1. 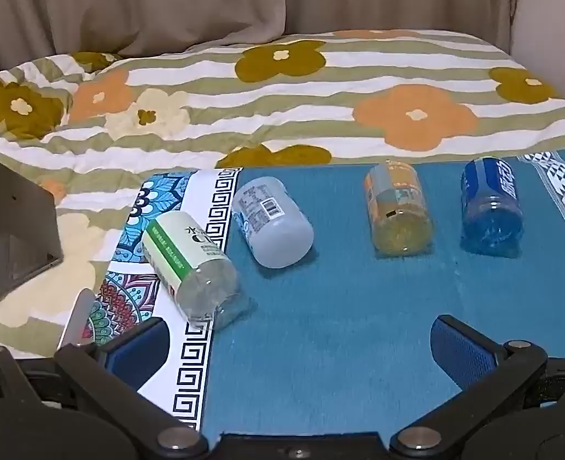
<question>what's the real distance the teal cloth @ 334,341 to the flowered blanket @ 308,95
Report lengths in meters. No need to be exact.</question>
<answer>~0.77m.</answer>
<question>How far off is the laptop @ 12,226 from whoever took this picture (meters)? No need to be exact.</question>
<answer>~0.63m.</answer>
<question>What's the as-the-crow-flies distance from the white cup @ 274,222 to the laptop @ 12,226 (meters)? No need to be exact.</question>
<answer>~0.56m.</answer>
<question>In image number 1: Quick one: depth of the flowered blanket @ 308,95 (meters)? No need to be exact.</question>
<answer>~0.98m.</answer>
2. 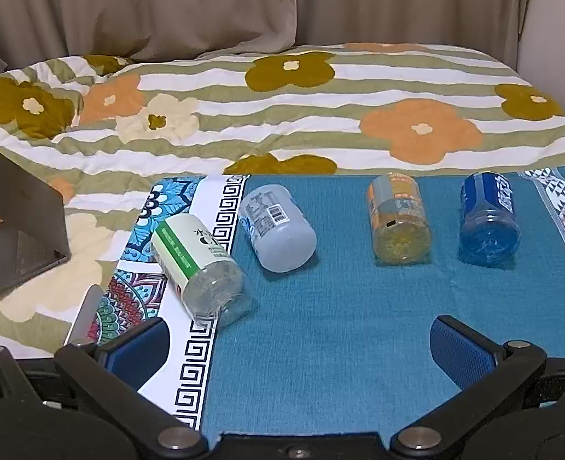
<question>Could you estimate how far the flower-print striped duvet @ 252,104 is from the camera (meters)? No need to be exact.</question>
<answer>~1.05m.</answer>
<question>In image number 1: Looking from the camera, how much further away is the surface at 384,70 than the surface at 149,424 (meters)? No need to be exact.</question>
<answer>~0.96m.</answer>
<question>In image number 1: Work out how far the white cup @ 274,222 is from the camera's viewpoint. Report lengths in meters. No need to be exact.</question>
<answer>~0.36m.</answer>
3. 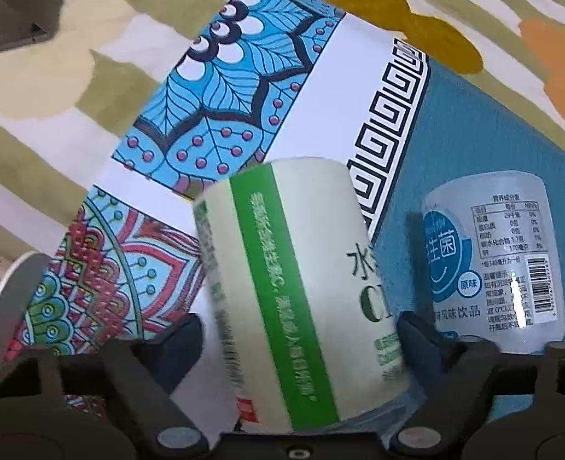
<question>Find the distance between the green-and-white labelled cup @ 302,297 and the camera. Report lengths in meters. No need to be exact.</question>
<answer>~0.12m.</answer>
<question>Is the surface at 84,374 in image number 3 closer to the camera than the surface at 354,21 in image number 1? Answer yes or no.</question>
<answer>Yes.</answer>
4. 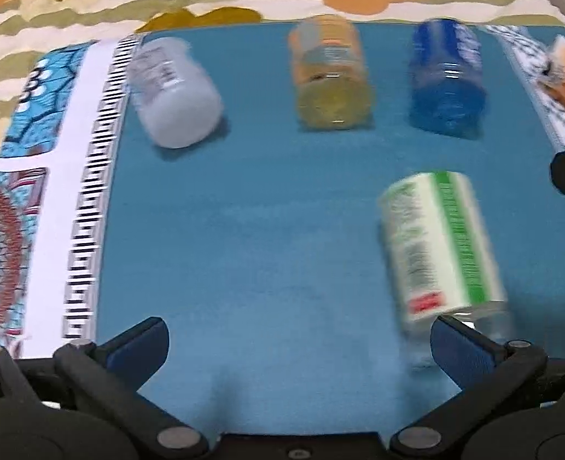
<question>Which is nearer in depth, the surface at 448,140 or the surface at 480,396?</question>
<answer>The surface at 480,396.</answer>
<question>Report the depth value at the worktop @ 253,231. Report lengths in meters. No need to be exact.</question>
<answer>~0.28m.</answer>
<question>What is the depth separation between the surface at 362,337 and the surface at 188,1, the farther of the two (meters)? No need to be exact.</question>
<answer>~0.44m.</answer>
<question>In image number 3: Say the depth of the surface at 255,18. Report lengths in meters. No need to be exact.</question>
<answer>~0.22m.</answer>
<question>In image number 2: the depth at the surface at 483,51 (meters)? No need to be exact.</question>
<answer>~1.38m.</answer>
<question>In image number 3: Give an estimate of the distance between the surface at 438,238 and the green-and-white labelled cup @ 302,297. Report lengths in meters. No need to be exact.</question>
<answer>~0.08m.</answer>
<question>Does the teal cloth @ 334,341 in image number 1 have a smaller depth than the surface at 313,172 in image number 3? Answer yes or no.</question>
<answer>No.</answer>
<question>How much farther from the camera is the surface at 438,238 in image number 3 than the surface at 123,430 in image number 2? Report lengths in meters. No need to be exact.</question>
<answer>0.10m.</answer>
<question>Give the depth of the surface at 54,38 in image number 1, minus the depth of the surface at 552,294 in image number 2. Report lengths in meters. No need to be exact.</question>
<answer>0.94m.</answer>
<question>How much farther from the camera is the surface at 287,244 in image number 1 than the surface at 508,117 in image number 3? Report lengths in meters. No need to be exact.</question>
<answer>0.13m.</answer>
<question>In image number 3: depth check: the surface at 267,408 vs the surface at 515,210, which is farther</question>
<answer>The surface at 515,210.</answer>
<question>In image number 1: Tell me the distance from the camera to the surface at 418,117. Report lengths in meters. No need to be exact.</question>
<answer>~0.88m.</answer>
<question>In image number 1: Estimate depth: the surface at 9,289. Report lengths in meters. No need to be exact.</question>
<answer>~0.64m.</answer>
